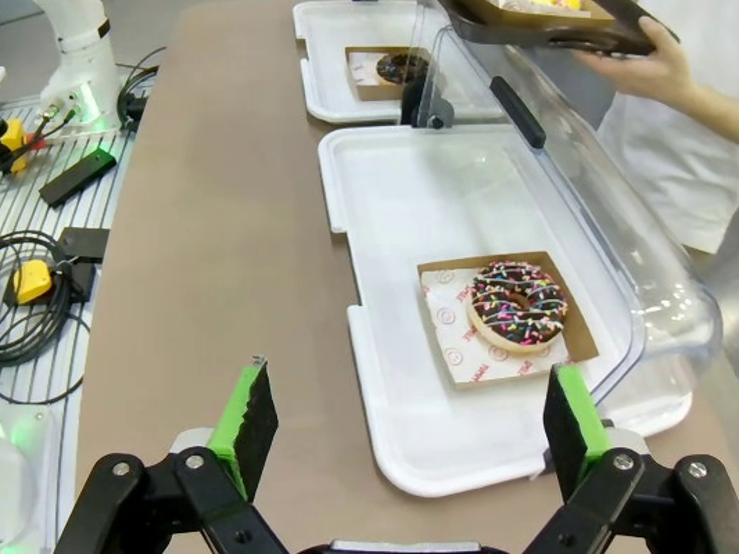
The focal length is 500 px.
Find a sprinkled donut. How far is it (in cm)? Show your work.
Position in the image: (516, 304)
Endpoints: (481, 271), (551, 340)
Size in the image = √((551 − 481)² + (340 − 271)²) = 98 px
Physical size ≈ 9.1 cm
Distance from the camera = focal length × physical size / size in the image = 500 × 9.1 / 98 = 46.4 cm
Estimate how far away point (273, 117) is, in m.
0.69
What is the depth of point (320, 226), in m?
0.55
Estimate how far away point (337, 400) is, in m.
0.41
